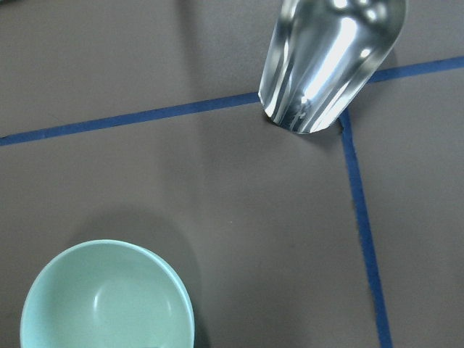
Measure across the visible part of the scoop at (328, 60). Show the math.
Physical span ≈ 9.1 cm
Edge pixels: (269, 45), (373, 72)
Span in the image = √((373 − 269)² + (72 − 45)²) = 107 px
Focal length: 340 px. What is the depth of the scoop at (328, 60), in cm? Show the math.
Depth = focal length × physical span / span in the image = 340 × 9.1 / 107 = 28.9 cm
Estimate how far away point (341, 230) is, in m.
0.289
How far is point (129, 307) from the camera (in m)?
0.301
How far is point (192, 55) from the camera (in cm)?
32.3
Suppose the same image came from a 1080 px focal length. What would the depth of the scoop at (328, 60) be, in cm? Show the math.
Depth = focal length × physical span / span in the image = 1080 × 9.1 / 107 = 91.9 cm
